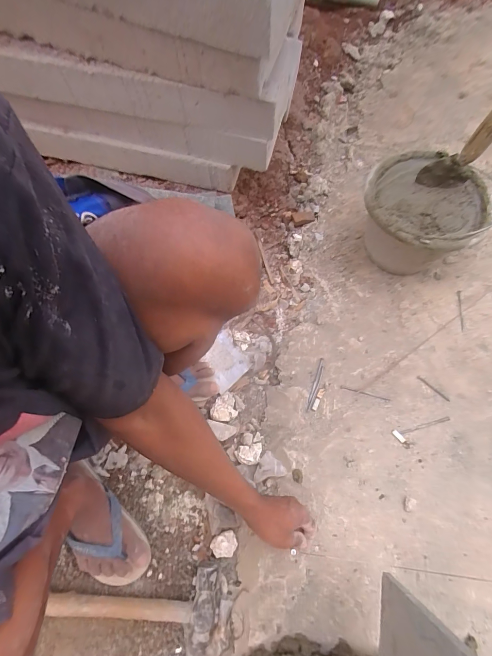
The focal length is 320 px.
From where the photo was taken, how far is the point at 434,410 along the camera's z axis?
0.621 metres

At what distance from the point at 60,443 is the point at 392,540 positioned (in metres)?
0.547

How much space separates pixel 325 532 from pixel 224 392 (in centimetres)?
31.8

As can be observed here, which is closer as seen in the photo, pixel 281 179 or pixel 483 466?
pixel 483 466

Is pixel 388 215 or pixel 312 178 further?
pixel 312 178

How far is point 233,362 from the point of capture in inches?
27.31

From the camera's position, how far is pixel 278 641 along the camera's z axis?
18.82 inches

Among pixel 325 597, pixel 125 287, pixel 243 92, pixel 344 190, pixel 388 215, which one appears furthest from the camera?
pixel 344 190

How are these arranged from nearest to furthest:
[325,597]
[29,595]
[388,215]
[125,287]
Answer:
[125,287] < [29,595] < [325,597] < [388,215]

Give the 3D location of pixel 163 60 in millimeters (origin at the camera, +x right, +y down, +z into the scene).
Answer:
(-130, -426, 550)

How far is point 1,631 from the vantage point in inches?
10.48

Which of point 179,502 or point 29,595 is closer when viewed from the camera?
point 29,595

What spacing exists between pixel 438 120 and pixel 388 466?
0.977 meters

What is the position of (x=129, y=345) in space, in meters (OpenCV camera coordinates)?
(-0.093, 0.015, 0.266)

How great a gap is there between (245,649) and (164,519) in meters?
0.241

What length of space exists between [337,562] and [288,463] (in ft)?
0.577

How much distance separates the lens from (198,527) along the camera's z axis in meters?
0.592

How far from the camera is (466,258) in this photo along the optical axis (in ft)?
2.508

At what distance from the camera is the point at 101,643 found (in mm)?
519

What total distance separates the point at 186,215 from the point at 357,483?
0.551 metres

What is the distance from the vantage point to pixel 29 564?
32.9cm

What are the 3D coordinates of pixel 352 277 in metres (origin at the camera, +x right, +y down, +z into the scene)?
(0.254, -0.117, 0.767)

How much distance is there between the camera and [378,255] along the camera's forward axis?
0.725 m
